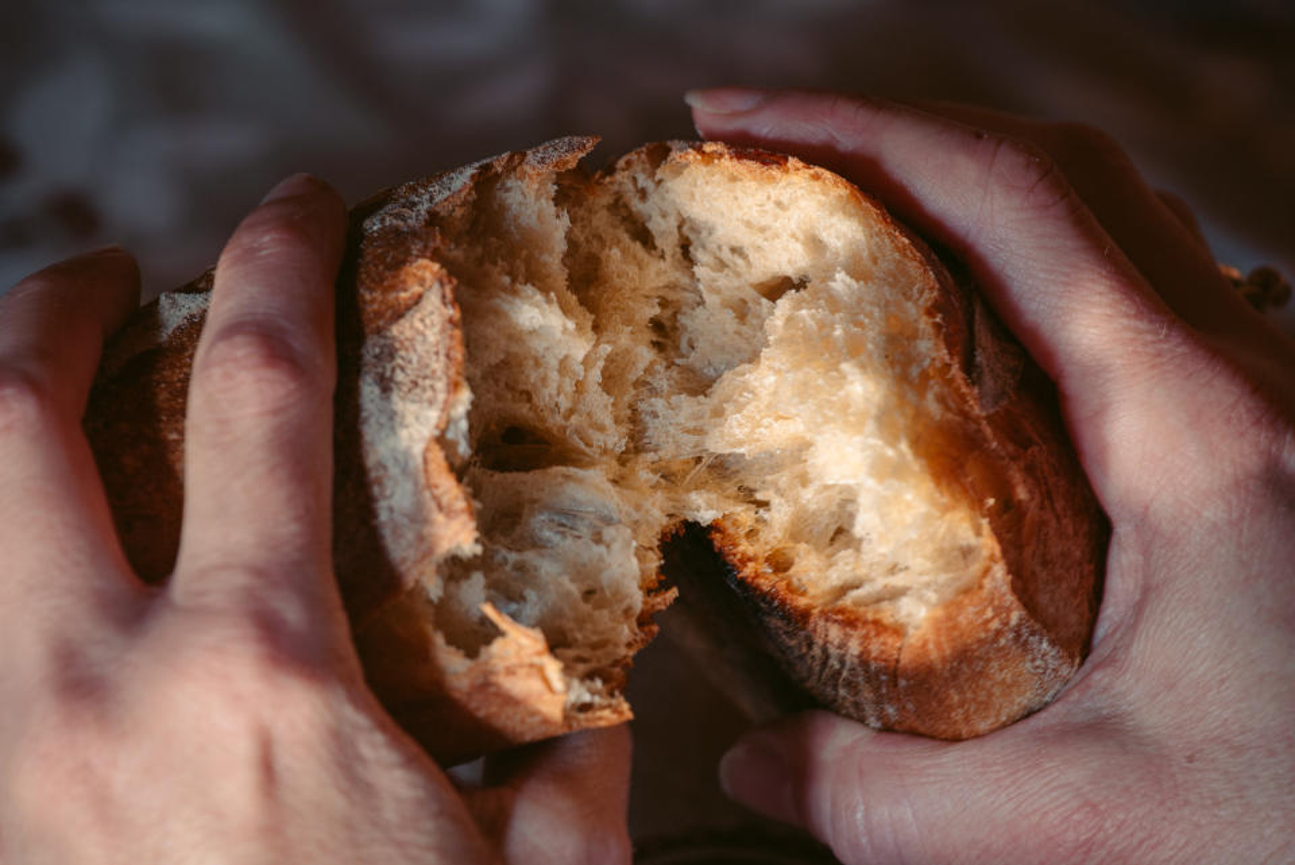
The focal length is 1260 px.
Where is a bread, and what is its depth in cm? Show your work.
Position in the image: (661, 429)
Endpoints: (103, 373), (1098, 510)
Span in the image = sqrt((1098 - 103)**2 + (510 - 373)**2) = 1004 px
Actual span ~ 14.5 cm
Depth = focal length * actual span / span in the image = 1260 * 14.5 / 1004 = 18.2 cm
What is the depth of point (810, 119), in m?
0.216
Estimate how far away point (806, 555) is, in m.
0.194
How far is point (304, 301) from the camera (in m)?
0.164
